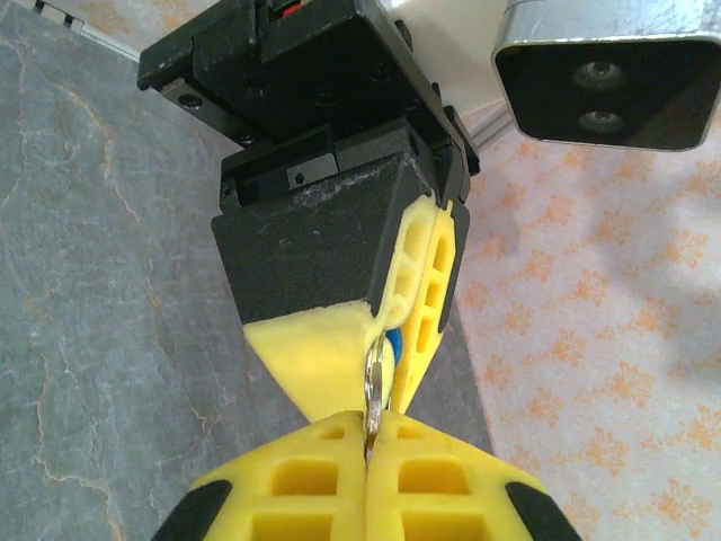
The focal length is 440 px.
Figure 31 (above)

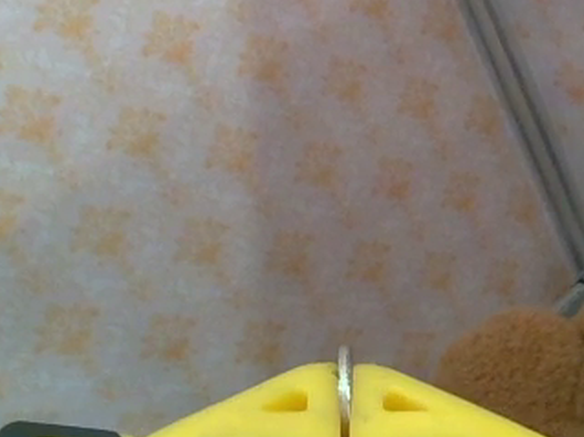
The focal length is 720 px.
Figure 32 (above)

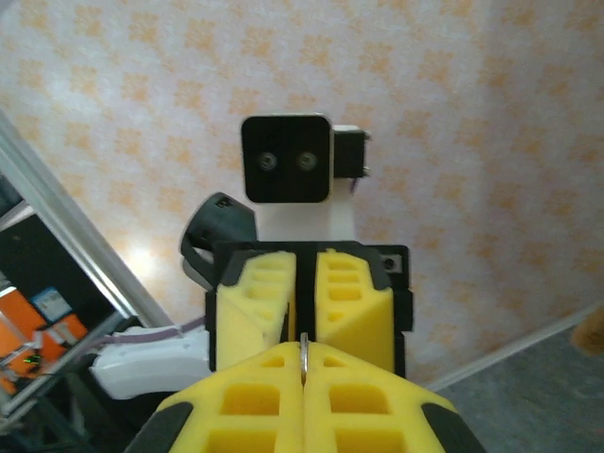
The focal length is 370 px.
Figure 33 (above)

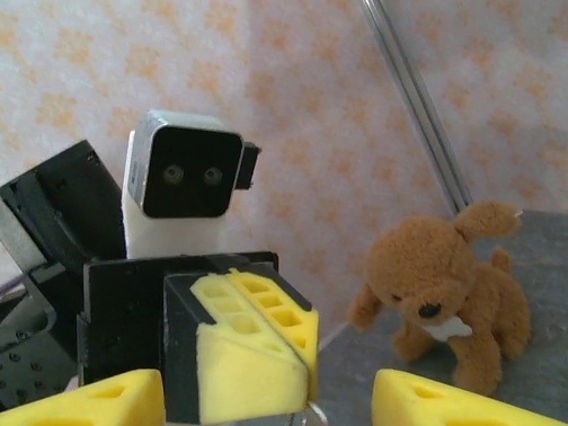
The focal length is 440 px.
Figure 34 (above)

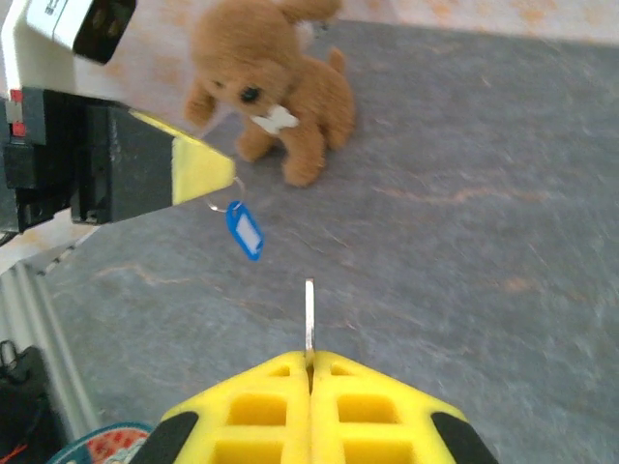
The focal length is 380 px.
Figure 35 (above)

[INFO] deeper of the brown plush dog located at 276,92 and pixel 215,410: the brown plush dog located at 276,92
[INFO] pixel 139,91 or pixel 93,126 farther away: pixel 139,91
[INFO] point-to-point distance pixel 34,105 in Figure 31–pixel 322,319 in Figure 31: 20 inches
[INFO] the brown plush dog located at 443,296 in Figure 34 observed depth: 18 inches
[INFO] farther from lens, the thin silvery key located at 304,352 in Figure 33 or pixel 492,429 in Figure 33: pixel 492,429 in Figure 33
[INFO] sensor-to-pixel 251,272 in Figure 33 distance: 6 inches
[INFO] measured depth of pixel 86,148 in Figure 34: 10 inches
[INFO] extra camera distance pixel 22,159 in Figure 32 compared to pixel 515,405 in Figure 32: 7 inches
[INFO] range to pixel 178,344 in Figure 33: 14 inches
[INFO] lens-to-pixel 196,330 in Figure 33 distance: 14 inches
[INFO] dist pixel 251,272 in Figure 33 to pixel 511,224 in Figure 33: 25 inches
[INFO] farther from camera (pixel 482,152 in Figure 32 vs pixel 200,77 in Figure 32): pixel 482,152 in Figure 32
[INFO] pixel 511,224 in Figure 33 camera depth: 25 inches
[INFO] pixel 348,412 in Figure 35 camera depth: 3 inches
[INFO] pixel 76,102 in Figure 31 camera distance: 19 inches
